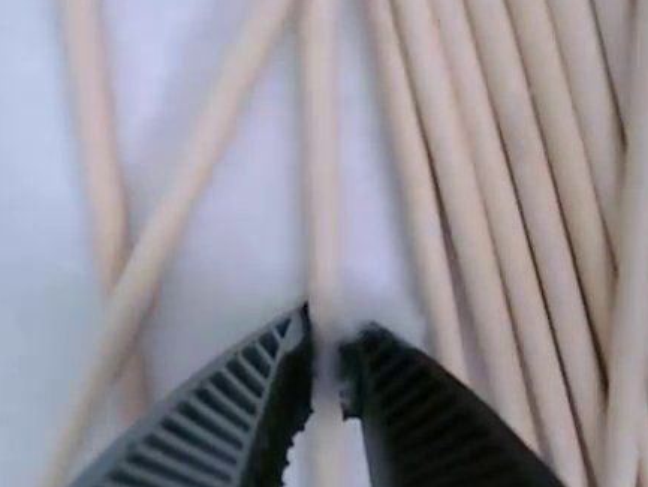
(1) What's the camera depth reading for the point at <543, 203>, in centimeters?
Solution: 11.6 cm
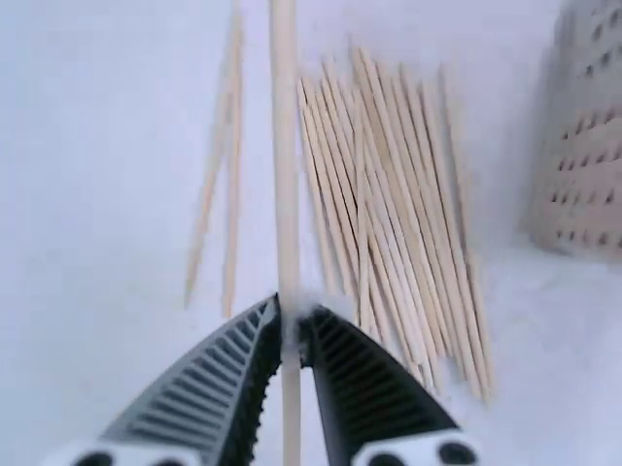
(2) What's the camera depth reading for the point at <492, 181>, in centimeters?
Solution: 25.5 cm
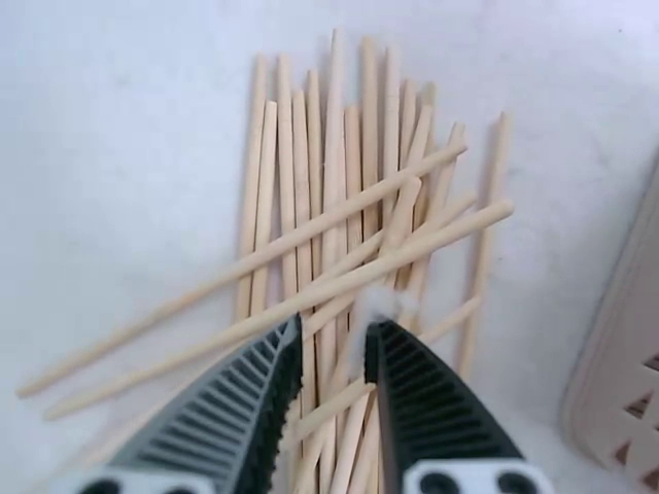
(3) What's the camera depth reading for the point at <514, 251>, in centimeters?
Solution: 17.5 cm
